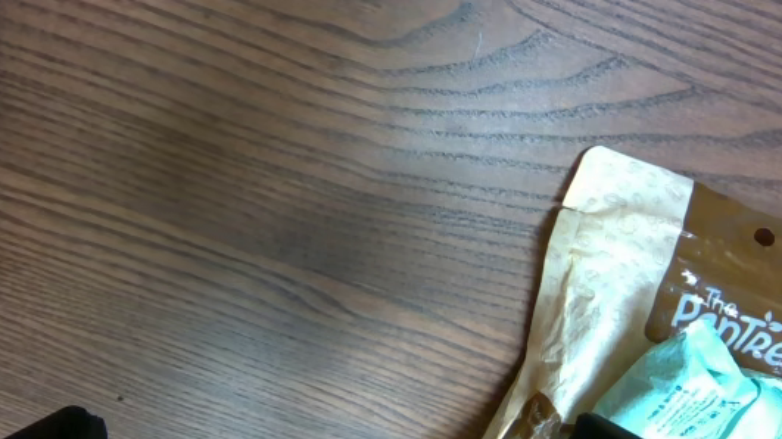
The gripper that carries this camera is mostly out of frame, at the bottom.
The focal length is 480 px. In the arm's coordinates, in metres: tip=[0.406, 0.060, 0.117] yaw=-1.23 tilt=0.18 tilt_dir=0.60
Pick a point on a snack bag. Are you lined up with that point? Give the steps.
Snack bag: at (669, 258)
Spot straight below the gripper: (339, 265)
Error right in the picture ≈ 0.131 m
Error up in the picture ≈ 0.011 m
Picture right, in the arm's axes = (cos(yaw), sin(yaw)) = (cos(-1.23), sin(-1.23)) = (0.334, -0.942)
Picture up, in the arm's axes = (-sin(yaw), cos(yaw)) = (0.942, 0.334)
Move = error right × picture right + error up × picture up = 0.131 × (0.334, -0.942) + 0.011 × (0.942, 0.334) = (0.054, -0.120) m
Goal = tip + move = (0.406, 0.060) + (0.054, -0.120) = (0.460, -0.060) m
Length of the move = √(0.054² + (-0.120)²) = 0.132 m
Lined up (within 0.02 m)? 0.132 ≥ 0.02, so no
